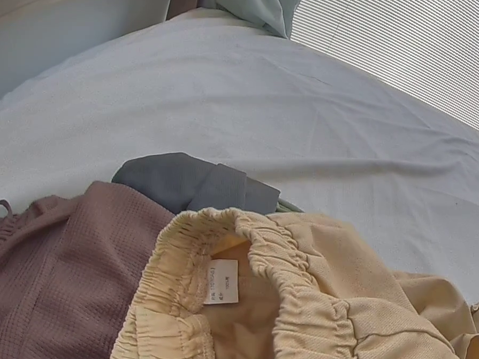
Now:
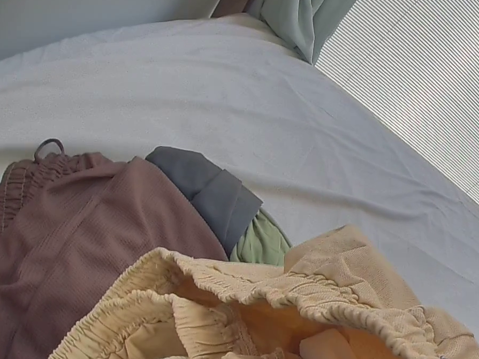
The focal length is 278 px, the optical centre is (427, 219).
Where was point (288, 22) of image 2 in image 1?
[249, 0]
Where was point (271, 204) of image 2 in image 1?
[289, 191]
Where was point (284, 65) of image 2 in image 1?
[258, 43]
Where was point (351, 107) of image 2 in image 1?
[343, 70]
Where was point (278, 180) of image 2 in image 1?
[290, 161]
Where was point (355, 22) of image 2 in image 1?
out of view
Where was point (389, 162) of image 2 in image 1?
[402, 116]
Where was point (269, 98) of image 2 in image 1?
[251, 77]
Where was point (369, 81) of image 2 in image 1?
[353, 39]
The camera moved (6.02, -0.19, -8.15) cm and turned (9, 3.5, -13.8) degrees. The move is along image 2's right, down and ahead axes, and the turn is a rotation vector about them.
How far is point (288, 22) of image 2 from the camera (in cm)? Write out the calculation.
In image 1: (249, 0)
Lens distortion: too large to triangulate
Depth ≈ 76.4 cm
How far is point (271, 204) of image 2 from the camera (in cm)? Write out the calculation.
In image 1: (289, 191)
Lens distortion: too large to triangulate
Depth ≈ 38.4 cm
